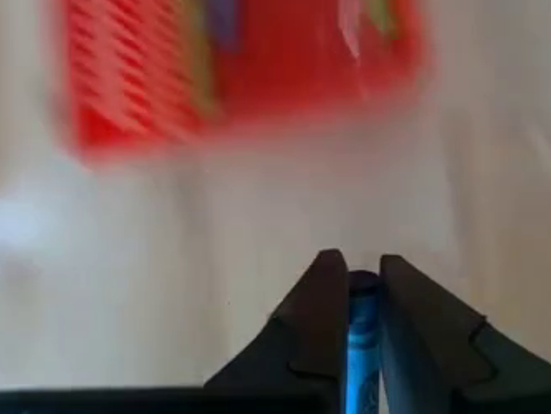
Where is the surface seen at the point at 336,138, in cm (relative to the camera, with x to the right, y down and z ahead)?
(2.2, -2.5, 19.2)

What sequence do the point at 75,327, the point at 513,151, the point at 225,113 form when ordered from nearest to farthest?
the point at 513,151 < the point at 225,113 < the point at 75,327

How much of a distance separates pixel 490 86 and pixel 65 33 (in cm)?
14.5

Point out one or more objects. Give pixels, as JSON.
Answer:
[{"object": "blue crayon", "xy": [358, 361]}]

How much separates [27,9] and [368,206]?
0.179m

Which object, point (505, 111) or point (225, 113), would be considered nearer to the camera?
point (505, 111)

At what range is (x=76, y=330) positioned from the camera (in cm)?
23.3

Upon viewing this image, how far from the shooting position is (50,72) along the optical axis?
0.786ft

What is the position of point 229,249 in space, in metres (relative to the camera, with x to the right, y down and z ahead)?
(-0.017, 0.016, 0.207)

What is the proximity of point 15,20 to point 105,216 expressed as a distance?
0.335 ft

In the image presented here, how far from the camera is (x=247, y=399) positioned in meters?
0.036

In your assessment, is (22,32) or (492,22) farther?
(22,32)

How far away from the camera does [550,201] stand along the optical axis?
166 mm

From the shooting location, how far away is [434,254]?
0.588ft

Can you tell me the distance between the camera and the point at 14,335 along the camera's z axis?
0.245 meters

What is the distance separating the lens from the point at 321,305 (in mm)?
80

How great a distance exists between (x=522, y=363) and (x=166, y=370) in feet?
0.578

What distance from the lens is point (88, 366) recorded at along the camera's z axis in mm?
230
